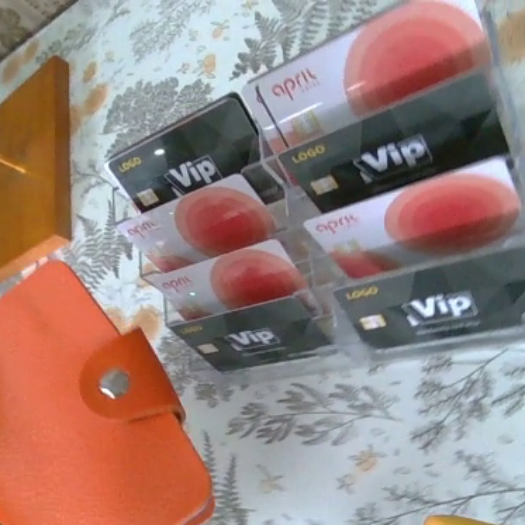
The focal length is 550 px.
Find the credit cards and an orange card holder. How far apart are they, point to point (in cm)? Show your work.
Credit cards: at (393, 211), depth ≈ 23.9 cm
Orange card holder: at (83, 444), depth ≈ 17.8 cm
Gap in the image plane ≈ 15.0 cm
Depth gap = 23.9 − 17.8 = 6.1 cm
Straight-line distance = √(gap in the image plane² + depth gap²) = √(15.0² + 6.1²) = 16.2 cm
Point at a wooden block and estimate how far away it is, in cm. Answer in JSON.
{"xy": [27, 161], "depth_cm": 54.8}
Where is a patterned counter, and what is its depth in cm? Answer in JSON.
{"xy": [486, 424], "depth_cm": 25.9}
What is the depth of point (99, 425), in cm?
17.8
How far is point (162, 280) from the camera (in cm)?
31.6
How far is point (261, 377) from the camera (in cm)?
34.3
